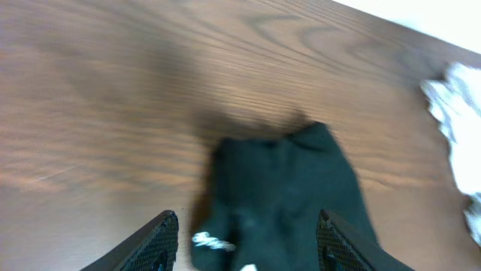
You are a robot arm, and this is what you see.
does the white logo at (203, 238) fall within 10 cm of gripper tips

nope

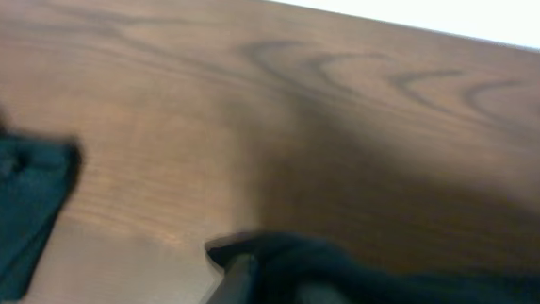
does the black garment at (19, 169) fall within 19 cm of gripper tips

nope

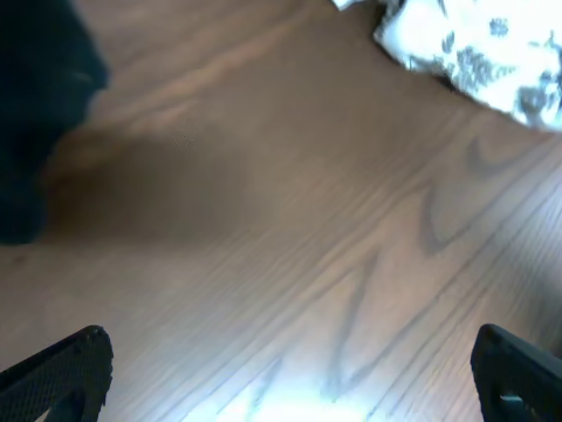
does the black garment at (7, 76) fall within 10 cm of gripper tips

nope

